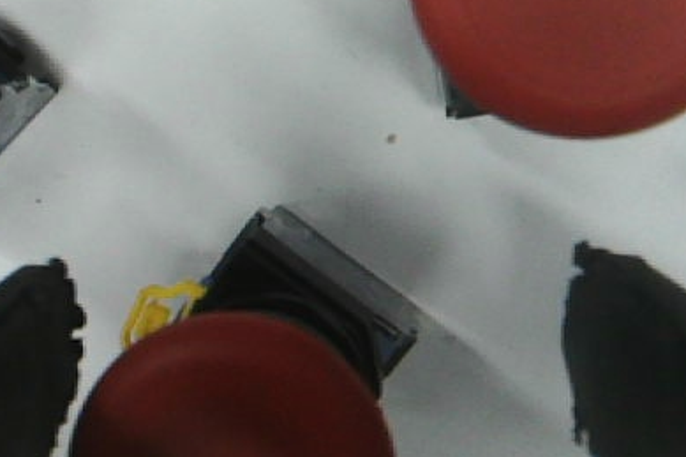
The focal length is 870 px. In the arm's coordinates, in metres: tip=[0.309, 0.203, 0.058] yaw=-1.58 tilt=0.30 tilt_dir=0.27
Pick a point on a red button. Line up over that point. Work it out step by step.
Red button: pixel (235, 449)
Where the gripper would land: (316, 368)
Gap right in the picture ~ -0.008 m
Gap up in the picture ~ -0.003 m
Picture right, in the arm's axes = (cos(yaw), sin(yaw)) = (cos(-1.58), sin(-1.58)) = (-0.009, -1.000)
Picture up, in the arm's axes = (-sin(yaw), cos(yaw)) = (1.000, -0.009)
Move = gap right * picture right + gap up * picture up = -0.008 * (-0.009, -1.000) + (-0.003) * (1.000, -0.009) = (-0.003, 0.008) m
New position = tip + move = (0.309, 0.203) + (-0.003, 0.008) = (0.306, 0.211) m
Distance to move = sqrt((-0.003)**2 + 0.008**2) = 0.009 m
Lined up to begin with (within 0.02 m)? 0.009 < 0.02, so yes
